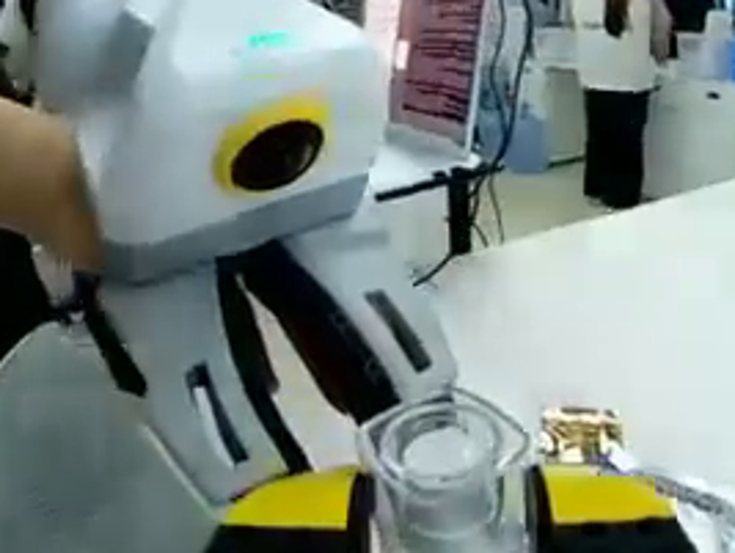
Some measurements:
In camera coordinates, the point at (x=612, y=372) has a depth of 46.8 centimeters.
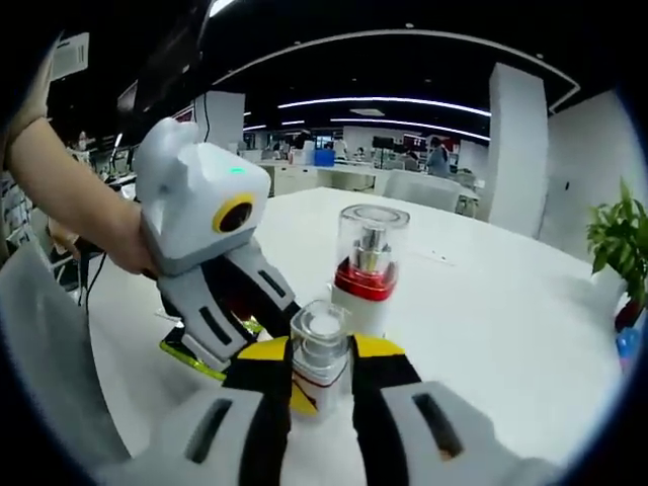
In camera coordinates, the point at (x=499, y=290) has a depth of 31.1 centimeters.
